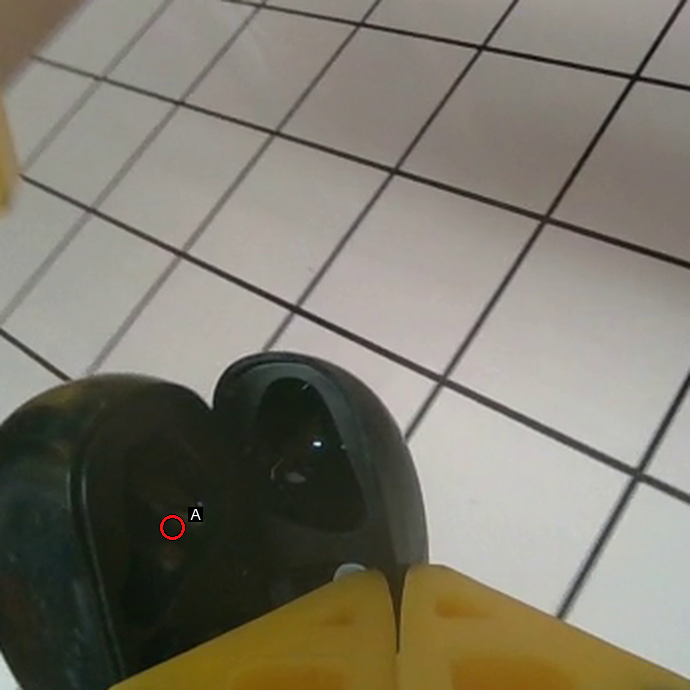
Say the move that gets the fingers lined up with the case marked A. 25 millimetres left; 14 millimetres up
